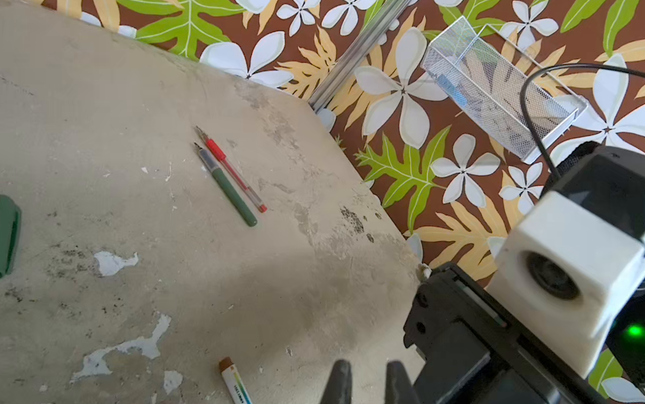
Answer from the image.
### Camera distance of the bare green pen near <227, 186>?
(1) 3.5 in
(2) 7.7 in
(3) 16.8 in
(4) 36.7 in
3

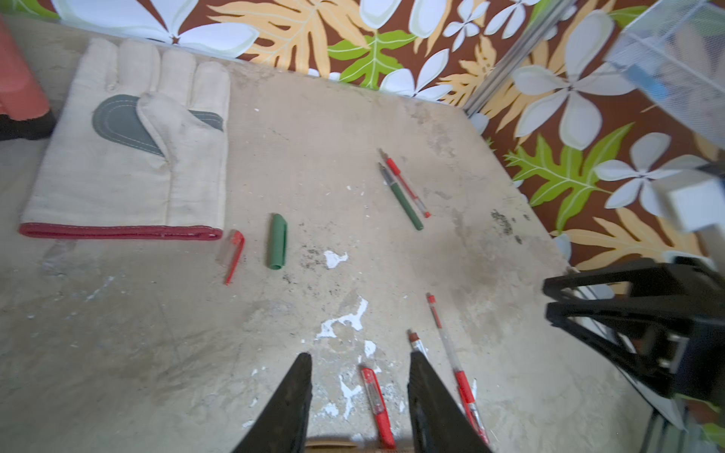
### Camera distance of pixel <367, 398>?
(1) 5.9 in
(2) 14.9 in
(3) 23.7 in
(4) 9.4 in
4

